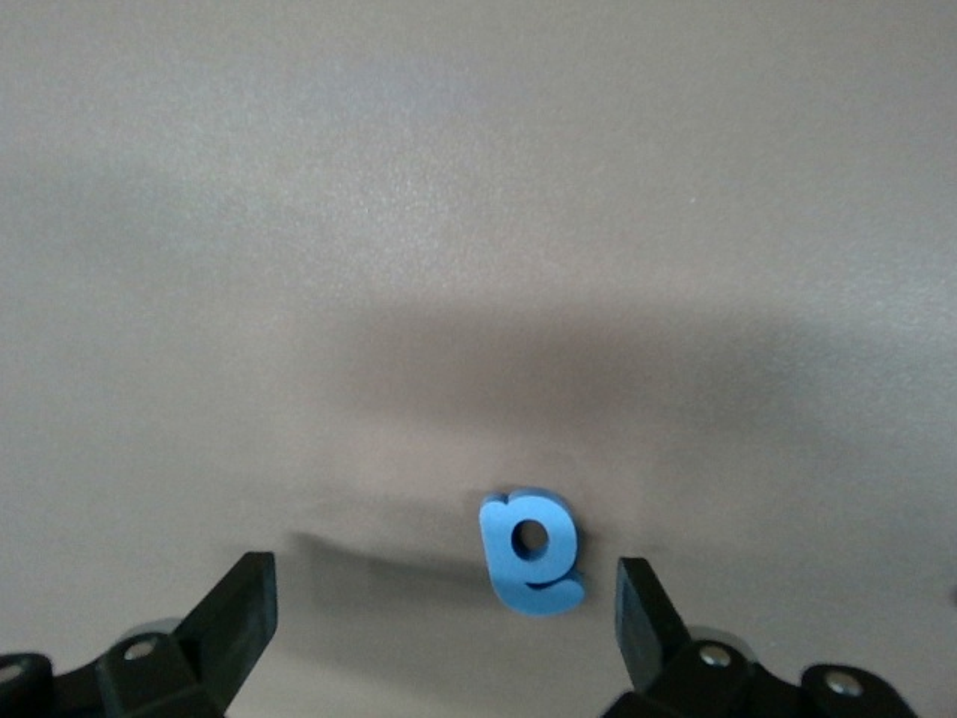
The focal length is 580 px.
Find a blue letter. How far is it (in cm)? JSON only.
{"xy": [536, 582], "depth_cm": 15.3}
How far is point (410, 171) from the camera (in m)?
0.145
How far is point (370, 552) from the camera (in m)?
0.159
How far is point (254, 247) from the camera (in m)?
0.150
